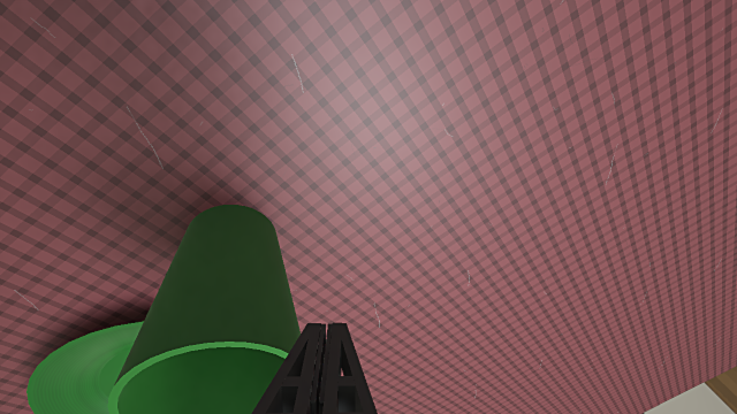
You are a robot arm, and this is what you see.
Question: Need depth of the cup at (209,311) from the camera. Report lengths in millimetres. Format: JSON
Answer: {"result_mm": 142}

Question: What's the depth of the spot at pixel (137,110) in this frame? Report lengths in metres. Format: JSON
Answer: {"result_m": 0.175}

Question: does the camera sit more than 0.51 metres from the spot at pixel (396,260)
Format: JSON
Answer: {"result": false}

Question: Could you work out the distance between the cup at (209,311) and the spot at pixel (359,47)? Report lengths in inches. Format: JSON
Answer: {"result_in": 5.4}

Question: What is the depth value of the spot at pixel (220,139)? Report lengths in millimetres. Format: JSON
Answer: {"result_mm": 192}

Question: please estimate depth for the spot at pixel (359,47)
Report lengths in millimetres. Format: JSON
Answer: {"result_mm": 182}

